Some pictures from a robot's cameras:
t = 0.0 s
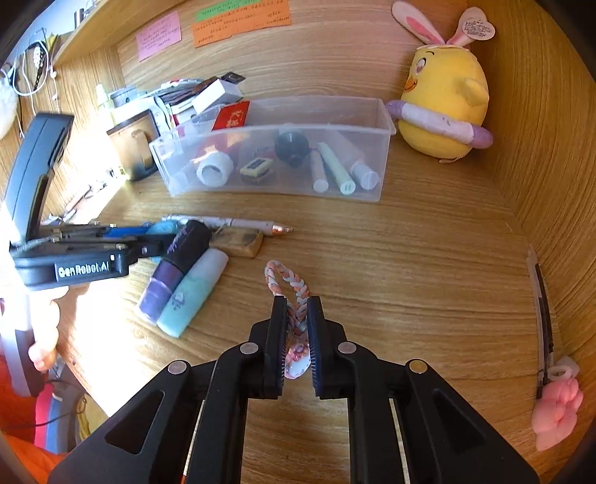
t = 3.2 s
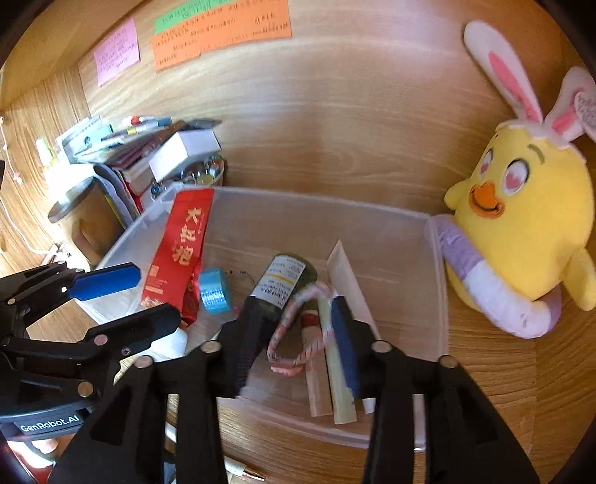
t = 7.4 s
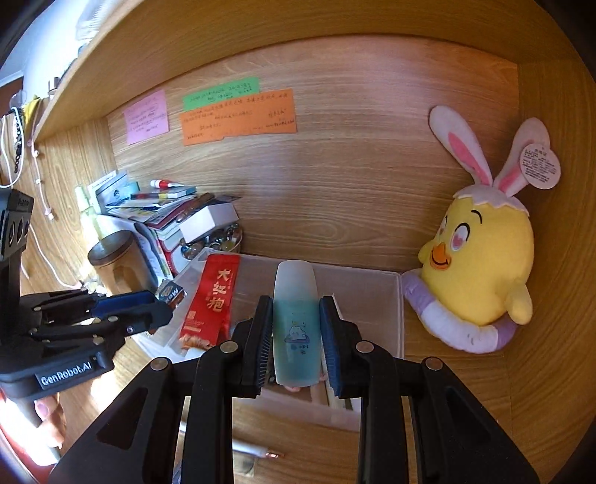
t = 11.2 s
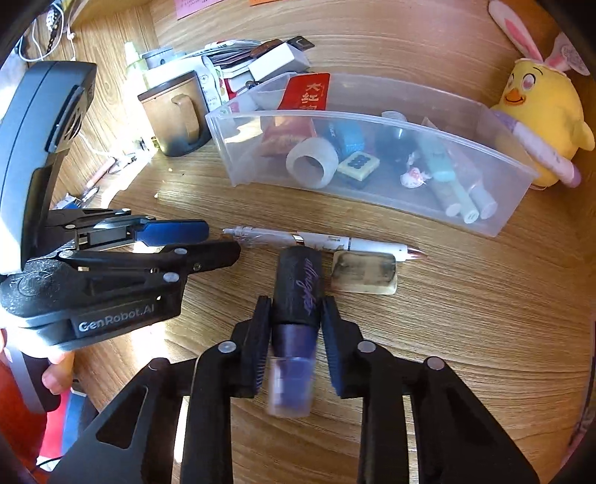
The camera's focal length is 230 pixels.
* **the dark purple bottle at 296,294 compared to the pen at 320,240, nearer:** The dark purple bottle.
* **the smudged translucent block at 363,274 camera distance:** 12.9 centimetres.
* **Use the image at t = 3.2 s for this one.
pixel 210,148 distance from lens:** 27.1 centimetres.
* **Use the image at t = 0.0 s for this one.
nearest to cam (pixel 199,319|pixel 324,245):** Pixel 199,319.
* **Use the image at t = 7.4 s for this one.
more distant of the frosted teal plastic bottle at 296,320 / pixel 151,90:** Pixel 151,90.
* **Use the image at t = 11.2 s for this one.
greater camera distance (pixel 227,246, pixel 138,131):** Pixel 138,131.
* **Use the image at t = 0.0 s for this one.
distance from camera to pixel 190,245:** 16.5 centimetres.
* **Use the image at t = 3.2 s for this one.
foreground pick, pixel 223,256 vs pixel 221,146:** Pixel 223,256.
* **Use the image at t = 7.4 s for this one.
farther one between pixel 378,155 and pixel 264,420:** Pixel 378,155.
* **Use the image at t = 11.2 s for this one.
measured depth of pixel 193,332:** 12.9 centimetres.
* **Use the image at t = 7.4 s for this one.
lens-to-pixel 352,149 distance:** 27.7 centimetres.
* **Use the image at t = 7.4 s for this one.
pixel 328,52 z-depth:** 20.9 centimetres.
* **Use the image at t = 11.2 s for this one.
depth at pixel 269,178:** 19.7 centimetres.
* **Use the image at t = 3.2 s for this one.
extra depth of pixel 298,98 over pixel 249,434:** 9.2 centimetres.
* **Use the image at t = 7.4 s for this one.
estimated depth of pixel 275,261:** 27.4 centimetres.
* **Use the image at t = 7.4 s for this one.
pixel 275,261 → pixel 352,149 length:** 17.6 centimetres.
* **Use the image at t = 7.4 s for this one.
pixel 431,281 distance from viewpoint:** 20.8 centimetres.
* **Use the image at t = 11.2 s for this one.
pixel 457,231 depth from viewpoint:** 15.0 centimetres.
